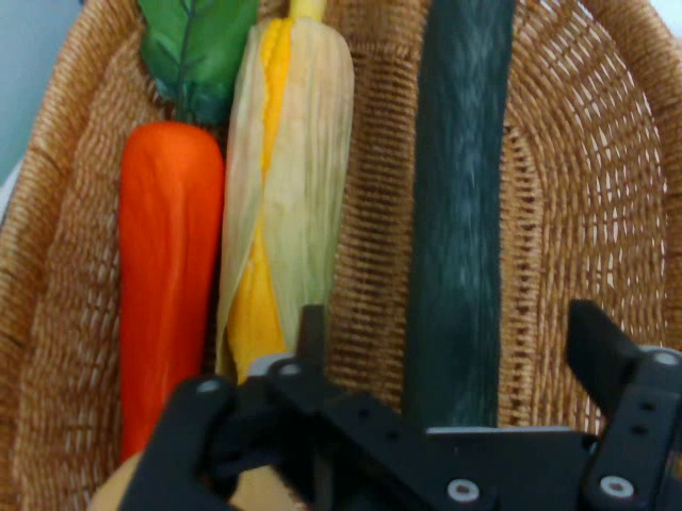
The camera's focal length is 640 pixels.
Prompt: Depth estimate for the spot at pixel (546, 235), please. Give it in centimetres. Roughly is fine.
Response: 31

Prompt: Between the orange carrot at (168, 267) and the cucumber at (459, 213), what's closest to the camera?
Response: cucumber

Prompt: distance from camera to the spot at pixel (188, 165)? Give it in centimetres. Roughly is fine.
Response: 28

